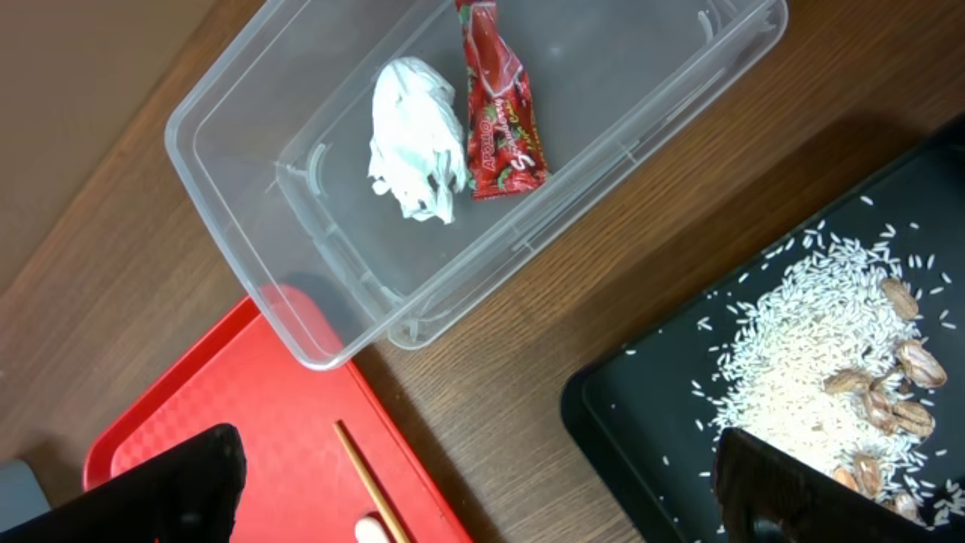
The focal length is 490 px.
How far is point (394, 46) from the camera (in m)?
0.350
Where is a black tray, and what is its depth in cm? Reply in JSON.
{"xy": [631, 406], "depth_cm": 30.5}
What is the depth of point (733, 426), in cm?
28.7
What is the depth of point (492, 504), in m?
0.334
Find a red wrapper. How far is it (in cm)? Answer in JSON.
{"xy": [507, 163], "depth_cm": 31.1}
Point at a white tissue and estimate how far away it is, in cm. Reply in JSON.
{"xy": [416, 141], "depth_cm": 32.0}
